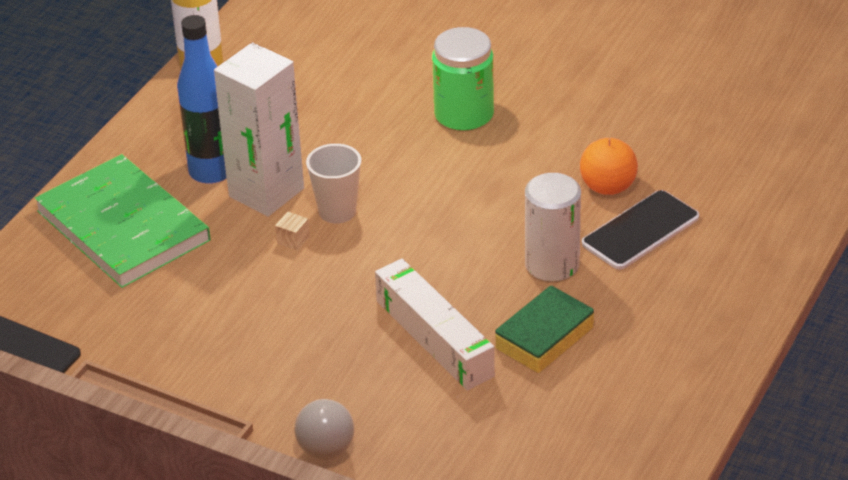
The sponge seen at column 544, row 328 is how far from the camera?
I'd estimate 2.50 metres.

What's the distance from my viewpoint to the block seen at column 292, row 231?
Somewhere near 2.65 metres.

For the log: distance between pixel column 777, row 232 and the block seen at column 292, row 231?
Just about 0.60 metres.

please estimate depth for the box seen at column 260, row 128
2.63 metres from the camera.

